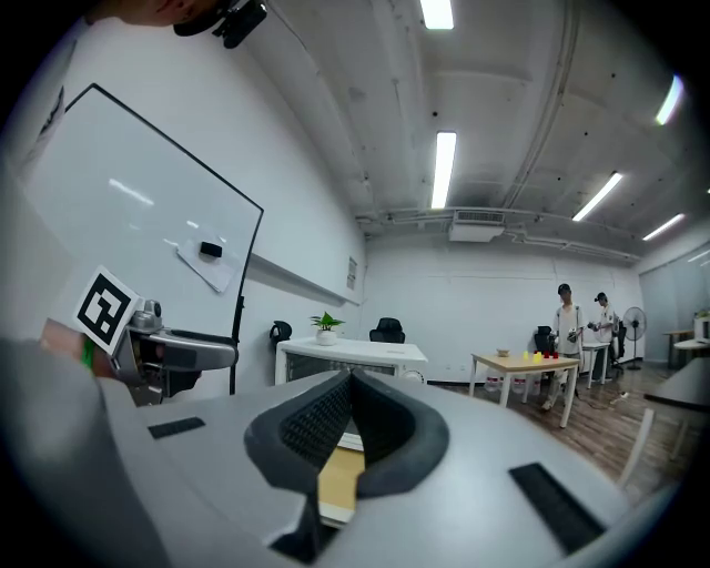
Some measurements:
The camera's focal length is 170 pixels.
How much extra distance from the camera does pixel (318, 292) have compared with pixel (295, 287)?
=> Just about 0.43m.
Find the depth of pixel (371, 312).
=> Pixel (371, 312) sits about 3.37m away.
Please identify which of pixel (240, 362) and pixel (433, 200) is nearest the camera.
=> Pixel (240, 362) is closest.
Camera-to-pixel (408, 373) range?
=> It's 0.36m away.
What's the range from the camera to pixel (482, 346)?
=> Close to 2.55m.
